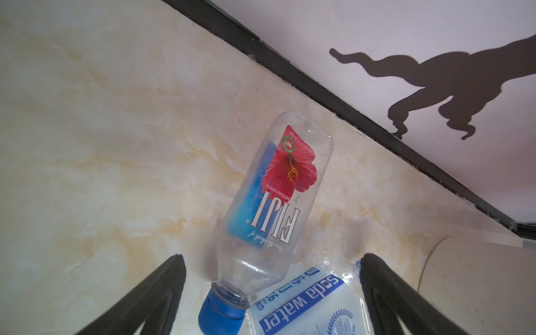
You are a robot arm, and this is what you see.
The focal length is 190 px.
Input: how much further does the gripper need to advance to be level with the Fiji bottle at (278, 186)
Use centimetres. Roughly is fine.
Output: 5 centimetres
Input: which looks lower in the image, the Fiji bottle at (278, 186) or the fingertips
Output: the fingertips
